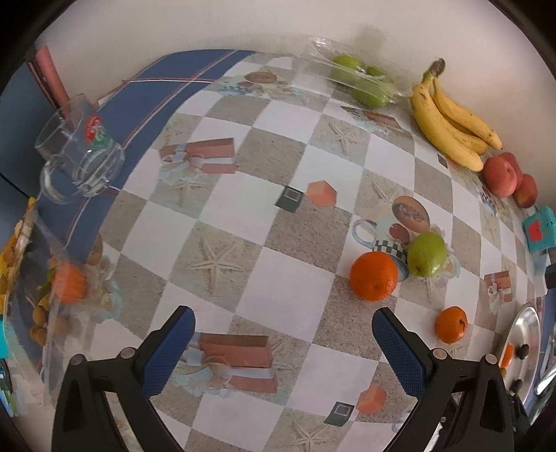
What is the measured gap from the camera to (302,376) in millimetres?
151

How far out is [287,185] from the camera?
0.202 metres

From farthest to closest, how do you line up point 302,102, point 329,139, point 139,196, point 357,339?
point 302,102
point 329,139
point 139,196
point 357,339

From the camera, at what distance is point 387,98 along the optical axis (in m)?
0.219

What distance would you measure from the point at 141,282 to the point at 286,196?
16.0 centimetres

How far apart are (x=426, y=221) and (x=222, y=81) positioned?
0.351 meters

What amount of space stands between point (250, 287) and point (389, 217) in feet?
0.502

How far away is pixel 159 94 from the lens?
252mm

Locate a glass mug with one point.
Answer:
(82, 153)

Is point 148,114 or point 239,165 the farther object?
point 148,114

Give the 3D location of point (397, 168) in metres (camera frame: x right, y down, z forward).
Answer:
(0.139, -0.091, 0.217)

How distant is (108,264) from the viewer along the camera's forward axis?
16.7cm

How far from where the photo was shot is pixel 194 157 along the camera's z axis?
0.206 meters

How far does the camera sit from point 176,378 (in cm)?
14.2

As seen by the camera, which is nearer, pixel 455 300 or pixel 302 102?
pixel 455 300

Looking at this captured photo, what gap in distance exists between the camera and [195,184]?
19.7 cm

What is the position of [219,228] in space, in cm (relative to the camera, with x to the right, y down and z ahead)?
(-5.5, -1.4, 18.5)

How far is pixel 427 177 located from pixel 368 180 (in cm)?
9.6

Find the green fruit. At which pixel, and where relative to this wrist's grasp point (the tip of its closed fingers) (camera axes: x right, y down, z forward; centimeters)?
(427,255), offset (12.8, -2.6, 2.5)
